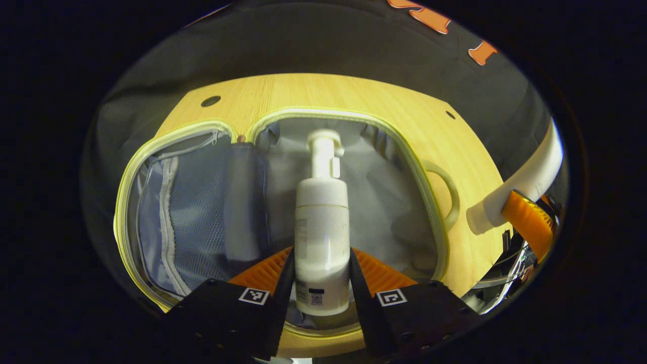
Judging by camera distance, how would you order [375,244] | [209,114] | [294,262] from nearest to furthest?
[294,262] → [375,244] → [209,114]

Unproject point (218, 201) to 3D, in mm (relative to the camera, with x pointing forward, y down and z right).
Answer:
(156, 22, -119)

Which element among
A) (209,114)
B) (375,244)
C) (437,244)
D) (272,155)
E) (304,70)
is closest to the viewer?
(437,244)

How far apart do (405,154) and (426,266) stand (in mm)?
185

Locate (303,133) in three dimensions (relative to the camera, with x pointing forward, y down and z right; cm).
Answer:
(24.5, -9.3, -3.2)

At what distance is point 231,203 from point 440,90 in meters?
0.88

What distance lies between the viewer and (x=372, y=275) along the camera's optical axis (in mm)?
90

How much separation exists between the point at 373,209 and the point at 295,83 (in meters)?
0.44

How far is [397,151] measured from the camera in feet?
0.75

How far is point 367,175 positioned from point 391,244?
4.94 inches

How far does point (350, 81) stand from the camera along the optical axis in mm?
436

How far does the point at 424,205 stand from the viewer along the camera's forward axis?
0.607 feet

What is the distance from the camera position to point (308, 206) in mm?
124

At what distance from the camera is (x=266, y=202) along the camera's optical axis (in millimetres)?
205

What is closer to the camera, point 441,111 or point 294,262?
point 294,262

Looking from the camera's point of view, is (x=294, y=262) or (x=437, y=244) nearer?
(x=294, y=262)

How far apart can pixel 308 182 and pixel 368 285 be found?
0.10 m

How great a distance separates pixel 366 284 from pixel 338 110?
0.780ft

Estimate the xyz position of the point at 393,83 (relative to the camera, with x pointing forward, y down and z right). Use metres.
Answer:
(0.482, -0.461, 0.279)

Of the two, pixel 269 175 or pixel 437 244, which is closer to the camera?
pixel 437 244

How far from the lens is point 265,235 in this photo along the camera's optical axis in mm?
173

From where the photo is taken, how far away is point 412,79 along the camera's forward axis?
43.9 cm

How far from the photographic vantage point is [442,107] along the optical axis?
20.15 inches
